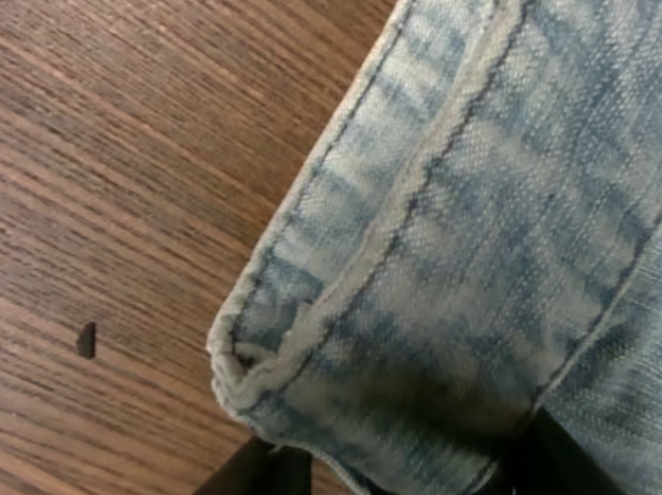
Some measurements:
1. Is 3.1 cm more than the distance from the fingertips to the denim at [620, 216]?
no
